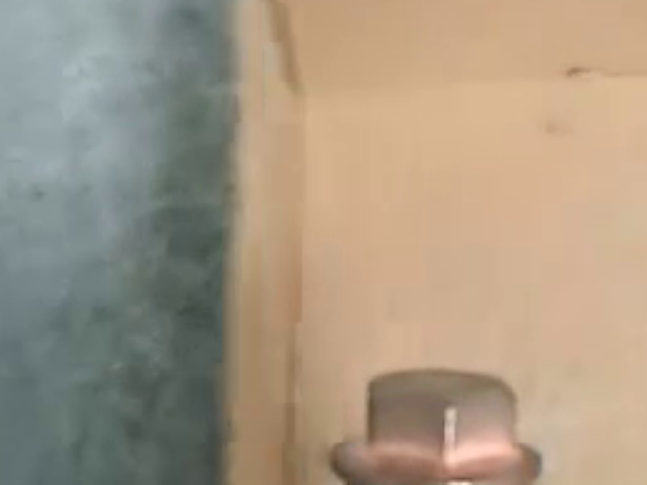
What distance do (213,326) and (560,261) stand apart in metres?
0.066

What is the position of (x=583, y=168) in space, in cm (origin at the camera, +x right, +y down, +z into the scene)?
(5.0, -1.5, 21.5)

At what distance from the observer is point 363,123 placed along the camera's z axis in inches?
8.79

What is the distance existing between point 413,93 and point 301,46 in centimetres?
2.6

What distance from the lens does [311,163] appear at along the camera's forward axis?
22.2 cm

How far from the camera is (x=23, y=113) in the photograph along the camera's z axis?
0.234 m

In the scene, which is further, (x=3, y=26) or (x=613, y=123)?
(x=3, y=26)

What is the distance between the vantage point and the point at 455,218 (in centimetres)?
21.5

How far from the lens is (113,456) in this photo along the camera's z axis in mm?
208

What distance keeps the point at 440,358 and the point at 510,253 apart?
2.4 centimetres

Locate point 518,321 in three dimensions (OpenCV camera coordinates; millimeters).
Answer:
(36, 14, 206)

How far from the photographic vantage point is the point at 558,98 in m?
0.219

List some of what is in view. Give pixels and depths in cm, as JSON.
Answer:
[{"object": "copper bolt", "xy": [440, 446], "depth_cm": 11.3}]

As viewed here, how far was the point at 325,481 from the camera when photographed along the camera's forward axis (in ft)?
0.657

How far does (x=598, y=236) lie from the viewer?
210mm

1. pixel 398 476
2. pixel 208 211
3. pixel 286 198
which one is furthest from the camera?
pixel 208 211

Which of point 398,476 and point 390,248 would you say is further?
point 390,248

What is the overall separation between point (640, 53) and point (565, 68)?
1.5cm
